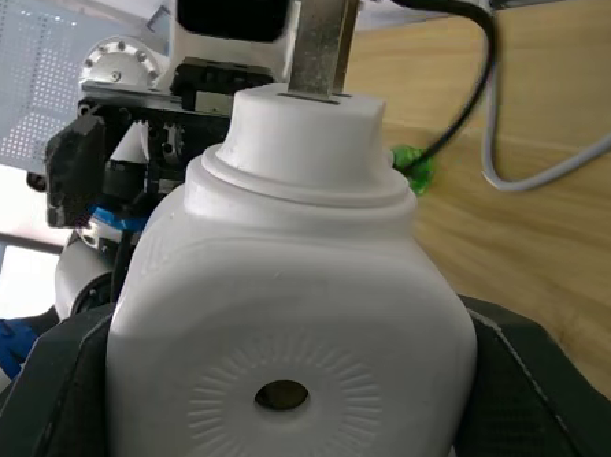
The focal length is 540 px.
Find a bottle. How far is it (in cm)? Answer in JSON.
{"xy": [291, 346], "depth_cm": 7.7}
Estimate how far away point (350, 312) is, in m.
0.074
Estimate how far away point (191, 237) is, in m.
0.077
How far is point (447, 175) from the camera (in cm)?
43.4
